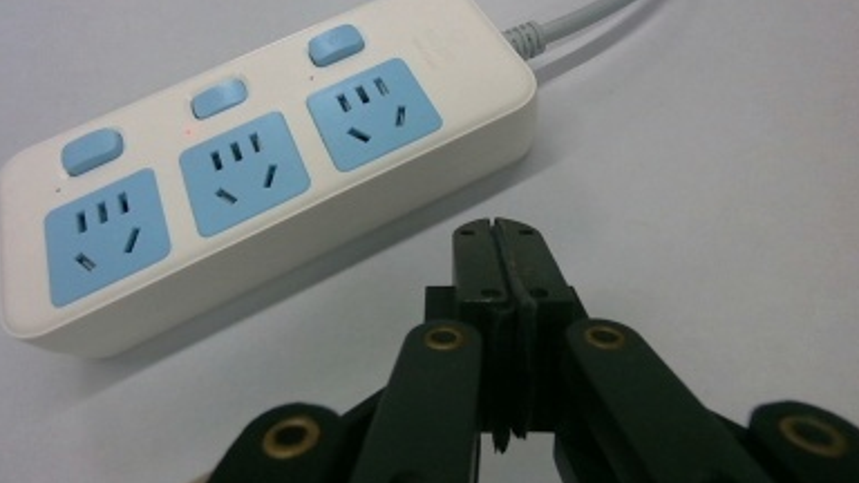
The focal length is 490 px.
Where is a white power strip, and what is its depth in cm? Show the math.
Pixel: (258, 159)
Edges: (1, 285), (506, 45)
Apparent span = √((506 − 1)² + (285 − 45)²) = 559 px
Actual span ≈ 16.3 cm
Depth = focal length × actual span / apparent span = 490 × 16.3 / 559 = 14.3 cm
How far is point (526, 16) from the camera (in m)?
0.204
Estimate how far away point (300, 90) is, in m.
0.156
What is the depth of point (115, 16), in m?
0.232
